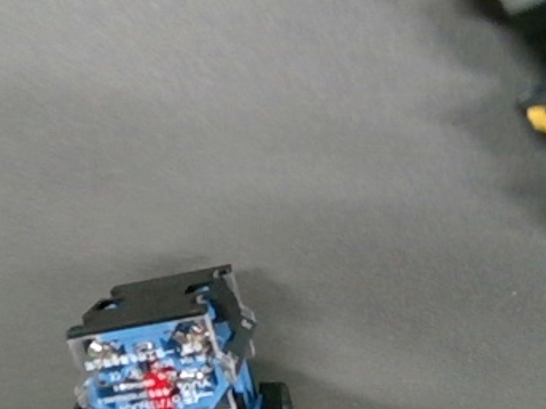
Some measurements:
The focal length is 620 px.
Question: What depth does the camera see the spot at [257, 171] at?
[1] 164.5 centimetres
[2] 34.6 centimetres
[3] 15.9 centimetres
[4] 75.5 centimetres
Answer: 3

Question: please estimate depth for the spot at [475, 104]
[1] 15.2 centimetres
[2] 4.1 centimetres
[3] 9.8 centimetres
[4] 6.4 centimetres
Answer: 1

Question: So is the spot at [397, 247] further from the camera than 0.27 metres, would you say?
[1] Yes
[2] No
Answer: 2

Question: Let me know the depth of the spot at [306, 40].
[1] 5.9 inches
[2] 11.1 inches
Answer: 1

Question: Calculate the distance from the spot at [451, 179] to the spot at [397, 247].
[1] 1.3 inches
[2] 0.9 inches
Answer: 2

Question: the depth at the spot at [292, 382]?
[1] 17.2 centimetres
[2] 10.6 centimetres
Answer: 1

